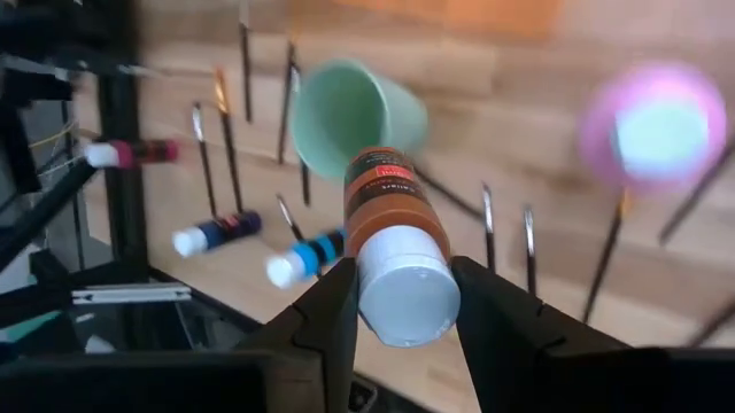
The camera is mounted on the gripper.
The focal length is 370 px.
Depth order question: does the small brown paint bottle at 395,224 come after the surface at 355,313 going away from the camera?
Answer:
yes
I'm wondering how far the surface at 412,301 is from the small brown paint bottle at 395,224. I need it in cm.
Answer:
3.6
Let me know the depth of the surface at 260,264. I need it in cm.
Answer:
48.5
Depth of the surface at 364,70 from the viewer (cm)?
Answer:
23.8
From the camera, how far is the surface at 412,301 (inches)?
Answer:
3.9
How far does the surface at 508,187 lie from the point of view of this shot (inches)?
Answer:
12.4
